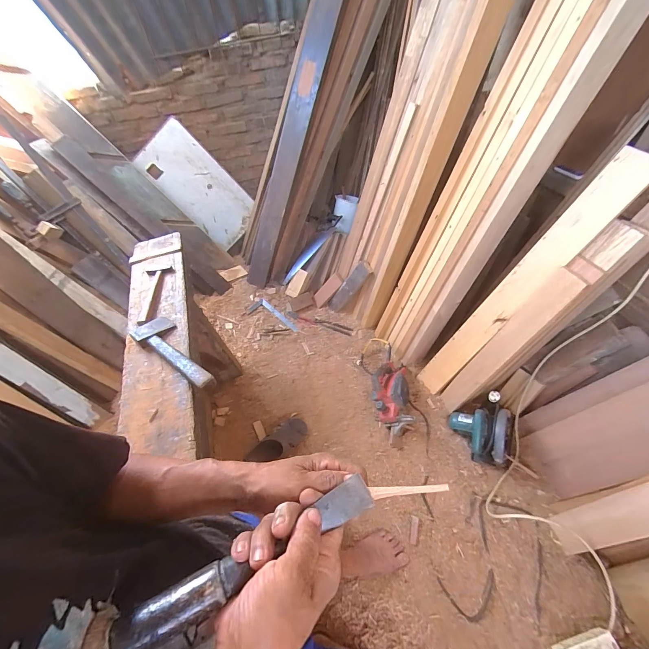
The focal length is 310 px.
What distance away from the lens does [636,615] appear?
896 mm

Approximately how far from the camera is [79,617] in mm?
208

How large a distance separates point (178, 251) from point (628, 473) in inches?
65.08

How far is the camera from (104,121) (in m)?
1.281

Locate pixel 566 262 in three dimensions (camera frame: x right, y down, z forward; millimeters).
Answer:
(732, -188, 930)

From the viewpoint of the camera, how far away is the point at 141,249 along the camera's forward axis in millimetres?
1153

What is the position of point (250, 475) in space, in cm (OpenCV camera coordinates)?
(-8.1, 16.5, 33.6)

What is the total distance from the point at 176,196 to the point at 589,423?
204.1cm

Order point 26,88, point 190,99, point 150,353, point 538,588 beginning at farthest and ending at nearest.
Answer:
point 190,99 → point 26,88 → point 538,588 → point 150,353

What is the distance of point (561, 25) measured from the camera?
2.631 ft

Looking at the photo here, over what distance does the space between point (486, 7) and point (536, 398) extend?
4.293 feet

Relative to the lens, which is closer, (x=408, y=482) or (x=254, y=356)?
(x=408, y=482)

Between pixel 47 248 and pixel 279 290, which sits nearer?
pixel 47 248

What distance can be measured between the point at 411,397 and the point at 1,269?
1514 millimetres

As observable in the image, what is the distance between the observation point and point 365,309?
5.184 ft

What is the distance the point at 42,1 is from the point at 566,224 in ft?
5.534

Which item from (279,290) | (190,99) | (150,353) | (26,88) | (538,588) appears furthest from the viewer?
(279,290)

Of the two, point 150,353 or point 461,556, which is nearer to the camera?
point 150,353

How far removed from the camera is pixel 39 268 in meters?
1.066

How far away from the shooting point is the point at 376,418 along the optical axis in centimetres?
129.1

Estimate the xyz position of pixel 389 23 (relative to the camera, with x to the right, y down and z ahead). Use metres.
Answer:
(0.311, -1.450, 1.484)

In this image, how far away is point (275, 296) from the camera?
5.652 feet

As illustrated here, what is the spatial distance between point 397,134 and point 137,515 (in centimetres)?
140.8
